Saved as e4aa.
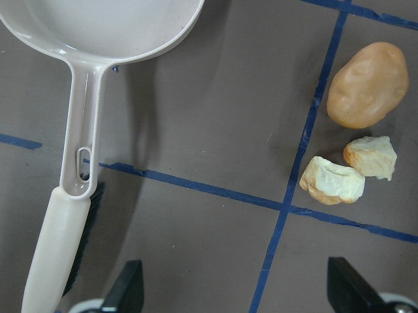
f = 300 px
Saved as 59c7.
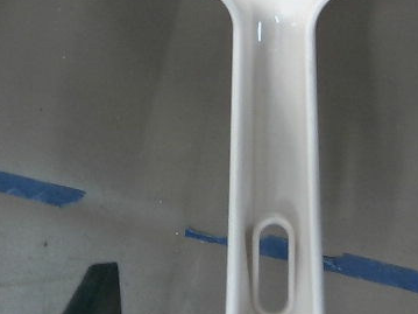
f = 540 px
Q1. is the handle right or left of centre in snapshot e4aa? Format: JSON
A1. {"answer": "left"}

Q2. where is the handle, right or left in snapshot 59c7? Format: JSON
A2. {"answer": "right"}

